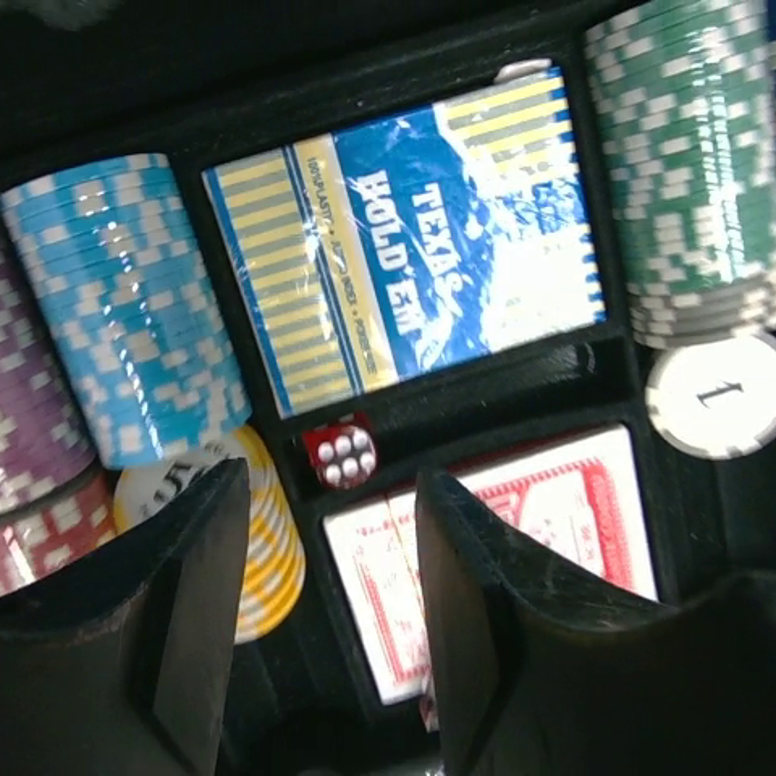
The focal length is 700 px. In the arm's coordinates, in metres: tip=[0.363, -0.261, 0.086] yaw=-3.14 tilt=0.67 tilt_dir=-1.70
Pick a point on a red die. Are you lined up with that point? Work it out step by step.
Red die: at (338, 443)
Where the gripper would land, going straight down: (313, 426)
Gap right in the picture ~ 0.007 m
Gap up in the picture ~ -0.005 m
Picture right, in the arm's axes = (cos(yaw), sin(yaw)) = (cos(-3.14), sin(-3.14)) = (-1.000, -0.002)
Picture up, in the arm's axes = (-sin(yaw), cos(yaw)) = (0.002, -1.000)
Move = gap right * picture right + gap up * picture up = 0.007 * (-1.000, -0.002) + (-0.005) * (0.002, -1.000) = (-0.007, 0.005) m
Goal = tip + move = (0.363, -0.261) + (-0.007, 0.005) = (0.356, -0.256) m
Distance to move = sqrt((-0.007)**2 + 0.005**2) = 0.009 m
Lined up (within 0.02 m)? 0.009 < 0.02, so yes
